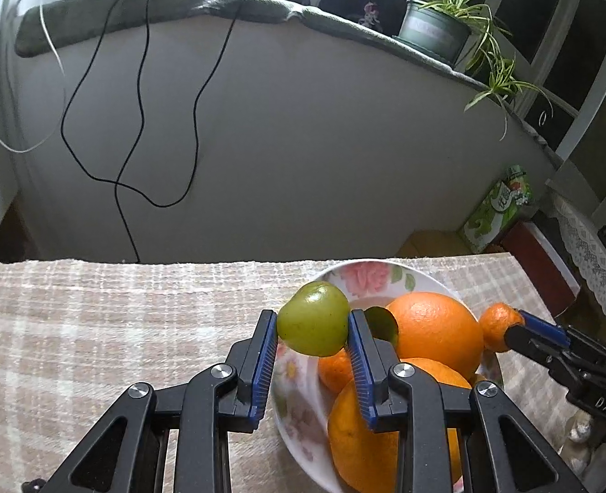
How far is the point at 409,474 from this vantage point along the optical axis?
4.2cm

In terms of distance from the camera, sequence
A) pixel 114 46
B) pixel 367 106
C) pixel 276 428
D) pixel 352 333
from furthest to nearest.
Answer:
1. pixel 367 106
2. pixel 114 46
3. pixel 276 428
4. pixel 352 333

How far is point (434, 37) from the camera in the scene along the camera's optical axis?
38.5 centimetres

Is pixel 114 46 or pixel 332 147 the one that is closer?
pixel 114 46

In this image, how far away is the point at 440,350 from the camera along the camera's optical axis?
13.1cm

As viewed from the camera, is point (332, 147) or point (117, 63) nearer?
point (117, 63)

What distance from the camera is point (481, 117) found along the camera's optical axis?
0.49 metres

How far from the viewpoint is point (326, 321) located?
0.349ft

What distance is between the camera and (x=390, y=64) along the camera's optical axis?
37.3 centimetres

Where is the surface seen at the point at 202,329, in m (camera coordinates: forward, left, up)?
(0.167, 0.064, -0.053)

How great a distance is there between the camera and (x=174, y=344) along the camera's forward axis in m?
0.15

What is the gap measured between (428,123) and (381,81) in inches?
5.97

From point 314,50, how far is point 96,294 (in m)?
0.40

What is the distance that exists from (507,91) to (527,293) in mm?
320

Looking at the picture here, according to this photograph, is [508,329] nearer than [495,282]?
Yes

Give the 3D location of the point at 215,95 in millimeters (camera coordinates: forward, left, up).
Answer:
(344, 126, 215)

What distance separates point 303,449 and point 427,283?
0.16m

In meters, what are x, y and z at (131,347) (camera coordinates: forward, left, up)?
(0.141, 0.106, -0.062)

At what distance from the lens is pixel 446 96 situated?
43.9cm

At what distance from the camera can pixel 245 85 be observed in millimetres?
349

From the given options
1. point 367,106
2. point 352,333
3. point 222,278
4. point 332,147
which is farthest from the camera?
point 332,147

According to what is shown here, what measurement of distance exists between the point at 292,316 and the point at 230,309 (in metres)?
0.09

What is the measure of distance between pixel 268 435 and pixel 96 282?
0.15 metres
